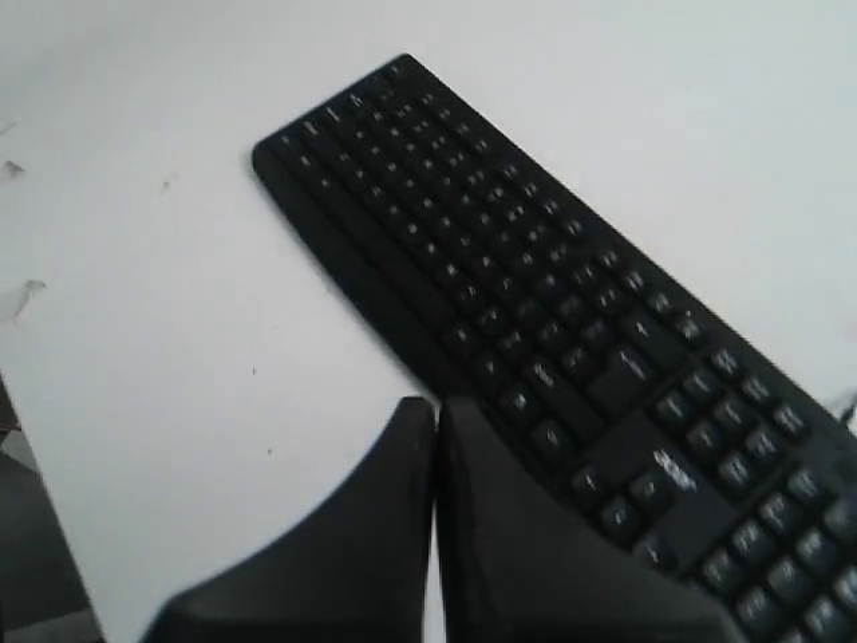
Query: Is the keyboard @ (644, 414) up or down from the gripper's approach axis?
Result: Down
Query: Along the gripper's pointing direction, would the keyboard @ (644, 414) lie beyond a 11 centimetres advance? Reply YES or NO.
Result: YES
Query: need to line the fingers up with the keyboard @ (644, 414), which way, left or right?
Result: Right
